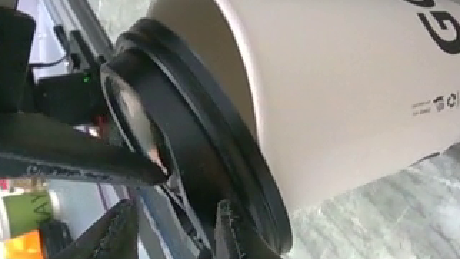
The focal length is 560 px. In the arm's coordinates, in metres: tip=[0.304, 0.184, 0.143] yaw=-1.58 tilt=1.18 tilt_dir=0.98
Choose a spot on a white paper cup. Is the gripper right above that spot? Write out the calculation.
White paper cup: at (352, 85)
Where the gripper would land: (306, 183)
Error right in the image ≈ 0.002 m
Error up in the image ≈ 0.028 m
Image right, in the arm's axes = (cos(yaw), sin(yaw)) = (cos(-1.58), sin(-1.58)) = (-0.009, -1.000)
Image up, in the arm's axes = (-sin(yaw), cos(yaw)) = (1.000, -0.009)
Move = error right × image right + error up × image up = 0.002 × (-0.009, -1.000) + 0.028 × (1.000, -0.009) = (0.028, -0.002) m
Target = tip + move = (0.304, 0.184) + (0.028, -0.002) = (0.332, 0.182) m
Distance to move = √(0.028² + (-0.002)²) = 0.028 m
Lined up (within 0.02 m)? 0.028 ≥ 0.02, so no
